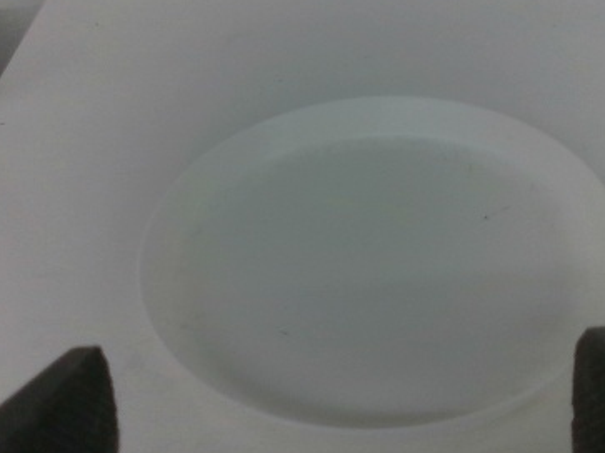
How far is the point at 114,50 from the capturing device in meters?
0.483

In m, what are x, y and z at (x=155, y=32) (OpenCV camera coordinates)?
(-0.097, -0.128, 0.497)

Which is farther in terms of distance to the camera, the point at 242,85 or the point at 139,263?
the point at 242,85

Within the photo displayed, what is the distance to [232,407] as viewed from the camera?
244mm

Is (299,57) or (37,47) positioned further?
(37,47)

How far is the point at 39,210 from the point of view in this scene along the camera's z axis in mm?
361

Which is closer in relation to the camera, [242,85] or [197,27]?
[242,85]

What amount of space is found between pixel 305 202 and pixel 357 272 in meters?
0.053

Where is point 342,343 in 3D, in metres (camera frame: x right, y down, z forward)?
(0.014, 0.042, 0.274)

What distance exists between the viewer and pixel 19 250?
1.113ft

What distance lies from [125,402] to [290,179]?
13.3cm

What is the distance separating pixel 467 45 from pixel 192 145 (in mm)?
172

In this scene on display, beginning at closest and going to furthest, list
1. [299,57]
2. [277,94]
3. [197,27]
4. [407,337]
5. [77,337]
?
[407,337]
[77,337]
[277,94]
[299,57]
[197,27]

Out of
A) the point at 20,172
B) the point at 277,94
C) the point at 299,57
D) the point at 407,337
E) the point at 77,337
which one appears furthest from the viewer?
the point at 299,57

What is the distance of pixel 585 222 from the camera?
305mm

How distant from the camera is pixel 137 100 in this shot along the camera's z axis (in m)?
0.431

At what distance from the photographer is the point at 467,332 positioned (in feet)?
0.888

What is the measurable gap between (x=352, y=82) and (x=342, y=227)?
125 mm

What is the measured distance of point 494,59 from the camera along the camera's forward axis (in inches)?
16.54

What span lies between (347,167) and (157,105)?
0.129 metres

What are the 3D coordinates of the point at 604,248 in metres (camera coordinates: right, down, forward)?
(0.116, 0.009, 0.289)

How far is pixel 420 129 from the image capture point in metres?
0.358

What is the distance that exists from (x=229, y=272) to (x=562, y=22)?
0.876ft
